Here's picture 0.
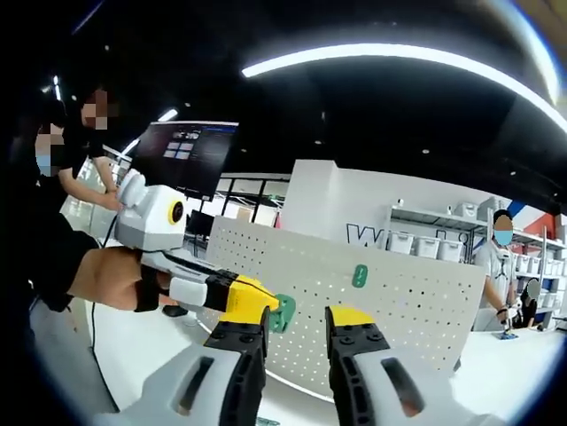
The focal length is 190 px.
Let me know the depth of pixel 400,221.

The camera is 250 centimeters from pixel 400,221.

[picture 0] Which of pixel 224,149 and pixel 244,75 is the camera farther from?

I think pixel 244,75.

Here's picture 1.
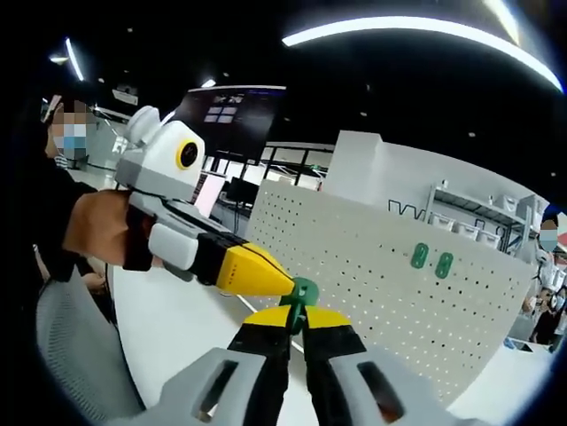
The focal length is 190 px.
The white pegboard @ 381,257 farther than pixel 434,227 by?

About 5 centimeters.

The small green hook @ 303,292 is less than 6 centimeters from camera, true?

No.

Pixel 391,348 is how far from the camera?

Close to 26 centimeters.

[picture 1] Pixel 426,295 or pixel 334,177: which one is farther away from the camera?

Probably pixel 334,177.

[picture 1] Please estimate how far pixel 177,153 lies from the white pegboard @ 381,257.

About 34 centimeters apart.

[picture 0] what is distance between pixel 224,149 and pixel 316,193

They're about 241 centimeters apart.

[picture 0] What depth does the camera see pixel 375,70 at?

Pixel 375,70 sits about 132 centimeters away.

